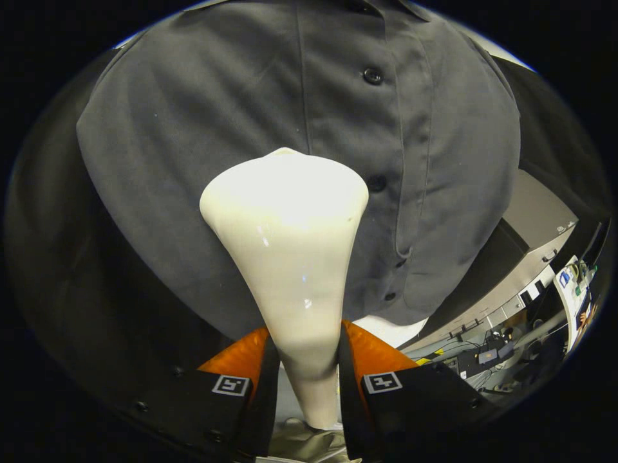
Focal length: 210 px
Camera-to-plain dark-grey shirt @ (199, 109) range? (Unit: millimeters)
99
Give me the depth of pixel (383, 294). (Unit: millimeters)
258
Depth to pixel (190, 239), please. (Unit: millimeters)
159
Range to pixel (300, 253)? (Unit: millimeters)
114
Which is closest to the camera between pixel (140, 159) and pixel (273, 366)?
pixel (273, 366)
In this picture, how far from the camera is pixel (461, 211)? (Unit: millimeters)
196
How far is pixel (261, 132) from me, looking through this camera? (Unit: millimeters)
119
Using depth, how far is pixel (273, 366) from the plain dark-grey shirt @ (199, 109)? (Unit: millimeters)
176
